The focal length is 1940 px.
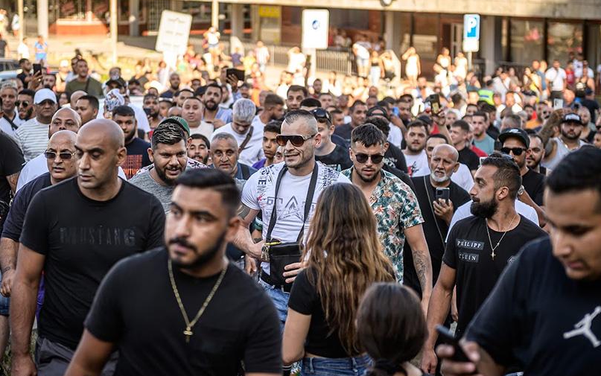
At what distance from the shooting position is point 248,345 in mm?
7349

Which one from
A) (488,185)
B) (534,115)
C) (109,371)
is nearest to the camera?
(109,371)

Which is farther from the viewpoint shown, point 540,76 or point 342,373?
point 540,76

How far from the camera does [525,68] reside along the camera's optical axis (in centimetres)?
6180

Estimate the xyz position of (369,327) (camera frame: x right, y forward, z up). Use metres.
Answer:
(0.27, 7.67, -0.55)

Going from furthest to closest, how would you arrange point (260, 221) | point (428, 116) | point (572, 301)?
point (428, 116)
point (260, 221)
point (572, 301)

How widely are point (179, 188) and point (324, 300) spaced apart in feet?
7.61

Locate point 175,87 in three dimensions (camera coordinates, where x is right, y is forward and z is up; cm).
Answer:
(-254, 3942, 204)

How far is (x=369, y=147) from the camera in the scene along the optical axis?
1327cm

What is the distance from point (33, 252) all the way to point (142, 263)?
2388 millimetres

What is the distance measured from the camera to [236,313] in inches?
287

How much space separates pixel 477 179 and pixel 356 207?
2.82 m

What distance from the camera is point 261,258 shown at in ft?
42.2

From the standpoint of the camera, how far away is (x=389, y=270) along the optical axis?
390 inches

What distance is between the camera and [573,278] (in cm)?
634

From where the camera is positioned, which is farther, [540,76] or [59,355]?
[540,76]

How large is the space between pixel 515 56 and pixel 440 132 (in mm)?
40923

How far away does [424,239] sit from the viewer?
1306cm

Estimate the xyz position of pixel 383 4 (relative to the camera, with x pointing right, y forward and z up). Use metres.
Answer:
(2.96, 69.55, 6.56)

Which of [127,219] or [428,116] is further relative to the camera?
[428,116]

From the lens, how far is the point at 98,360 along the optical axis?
753cm

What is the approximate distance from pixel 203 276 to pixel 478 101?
28807 mm

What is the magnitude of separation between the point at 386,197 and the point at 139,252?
3.79 meters
